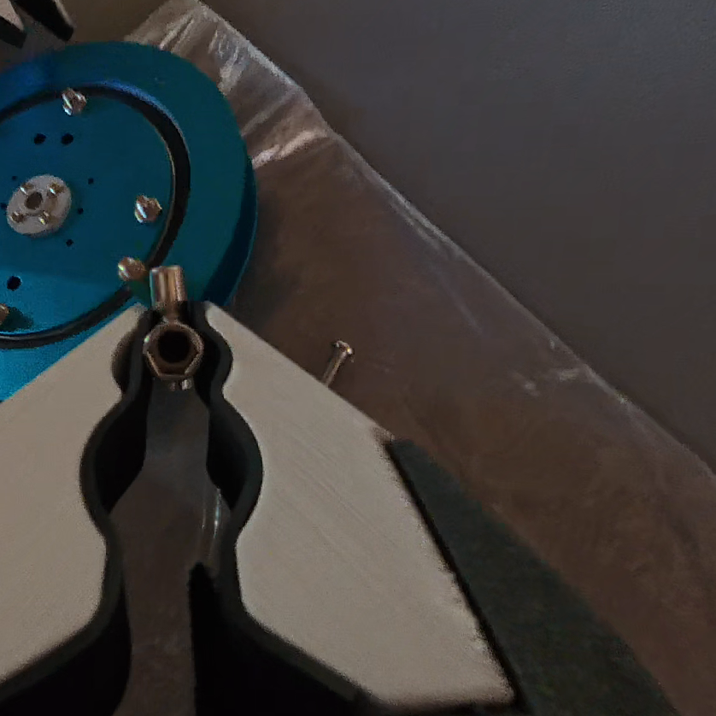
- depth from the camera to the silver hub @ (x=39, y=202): 0.184 m
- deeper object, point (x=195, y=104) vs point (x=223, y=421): point (x=195, y=104)
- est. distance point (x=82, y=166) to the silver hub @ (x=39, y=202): 0.017 m
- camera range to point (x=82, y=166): 0.190 m
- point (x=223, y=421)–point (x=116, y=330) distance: 0.028 m
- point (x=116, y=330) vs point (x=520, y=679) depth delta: 0.043 m
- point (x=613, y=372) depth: 0.183 m
